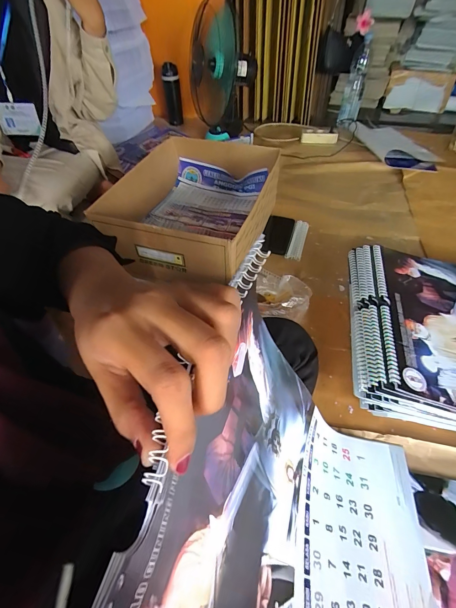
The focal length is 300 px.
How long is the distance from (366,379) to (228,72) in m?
1.33

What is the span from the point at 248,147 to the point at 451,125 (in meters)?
1.24

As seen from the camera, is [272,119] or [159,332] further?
[272,119]

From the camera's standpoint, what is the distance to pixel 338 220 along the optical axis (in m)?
0.94

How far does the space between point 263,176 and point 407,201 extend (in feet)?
1.67

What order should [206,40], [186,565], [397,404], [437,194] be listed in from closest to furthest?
[186,565] → [397,404] → [437,194] → [206,40]

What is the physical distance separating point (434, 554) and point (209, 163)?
100.0 centimetres

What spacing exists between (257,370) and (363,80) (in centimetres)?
156.0

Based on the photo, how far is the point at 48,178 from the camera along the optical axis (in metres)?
0.83

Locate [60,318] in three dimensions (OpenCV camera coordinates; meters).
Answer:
(-0.214, 0.019, 0.381)

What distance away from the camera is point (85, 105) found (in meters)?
0.91

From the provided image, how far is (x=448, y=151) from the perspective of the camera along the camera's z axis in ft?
4.16

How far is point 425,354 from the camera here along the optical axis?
537 mm

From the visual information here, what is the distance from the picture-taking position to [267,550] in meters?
0.30

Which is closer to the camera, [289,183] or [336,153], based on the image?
[289,183]

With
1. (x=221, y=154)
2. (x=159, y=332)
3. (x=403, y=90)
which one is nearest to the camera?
(x=159, y=332)

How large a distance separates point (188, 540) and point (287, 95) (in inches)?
66.00

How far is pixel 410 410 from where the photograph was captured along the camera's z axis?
0.50 meters

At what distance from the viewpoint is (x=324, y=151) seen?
122.9 centimetres

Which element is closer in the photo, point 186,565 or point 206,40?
point 186,565

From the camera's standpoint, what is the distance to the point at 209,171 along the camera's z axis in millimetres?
959

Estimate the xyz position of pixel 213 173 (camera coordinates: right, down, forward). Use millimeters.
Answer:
(-46, -418, 959)

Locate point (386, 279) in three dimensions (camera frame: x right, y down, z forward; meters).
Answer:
(0.346, -0.054, 0.654)
